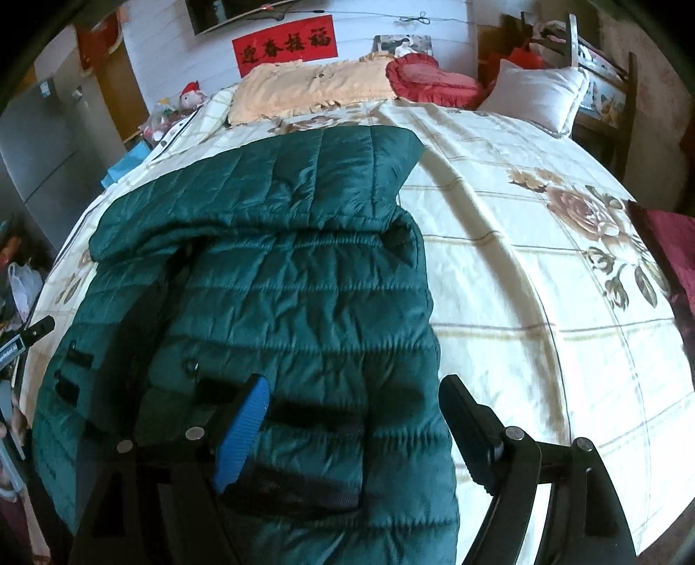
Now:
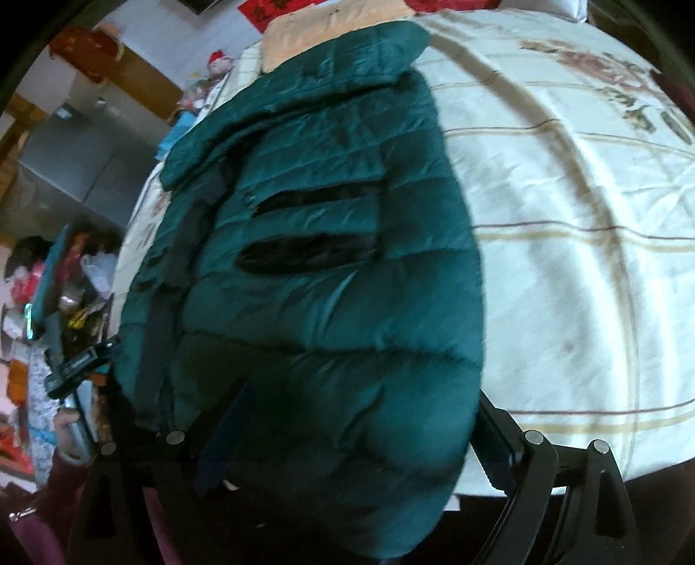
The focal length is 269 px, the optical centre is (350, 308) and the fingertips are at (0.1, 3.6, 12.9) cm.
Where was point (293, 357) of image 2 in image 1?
out of view
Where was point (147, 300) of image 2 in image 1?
[72, 431]
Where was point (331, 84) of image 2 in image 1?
[309, 215]
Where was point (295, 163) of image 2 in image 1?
[254, 337]
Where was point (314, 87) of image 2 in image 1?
[287, 210]
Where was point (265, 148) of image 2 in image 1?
[214, 277]
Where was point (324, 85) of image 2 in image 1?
[299, 214]
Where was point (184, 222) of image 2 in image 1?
[113, 341]
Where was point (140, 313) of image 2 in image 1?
[66, 442]
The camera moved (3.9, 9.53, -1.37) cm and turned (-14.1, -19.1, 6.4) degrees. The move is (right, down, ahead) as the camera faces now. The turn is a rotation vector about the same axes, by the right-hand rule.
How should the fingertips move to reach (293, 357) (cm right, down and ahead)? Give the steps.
Same point in image 1: out of view, so can't triangulate
Estimated depth ~ 12.0 cm
Right of the camera = (x - centre x) * depth / focal length = (293 - 350) * 12.0 / 269 = -2.5 cm
Down from the camera = (y - centre y) * depth / focal length = (357 - 308) * 12.0 / 269 = 2.2 cm
From the fingertips = (right, down, depth) - fingertips = (-2.5, 2.2, 12.0) - (0.1, 3.6, 12.9) = (-2.6, -1.4, -0.9) cm
Between the fingers? maybe
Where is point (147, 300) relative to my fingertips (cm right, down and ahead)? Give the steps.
Same point in image 1: (72, 431)
Lens distortion: too large to triangulate
Estimated depth ~ 21.9 cm
Right of the camera ~ -21.0 cm
Down from the camera ~ -0.8 cm
From the fingertips = (right, down, depth) - fingertips = (-21.0, -0.8, 21.9) - (0.1, 3.6, 12.9) = (-21.1, -4.4, 9.0) cm
Between the fingers? no
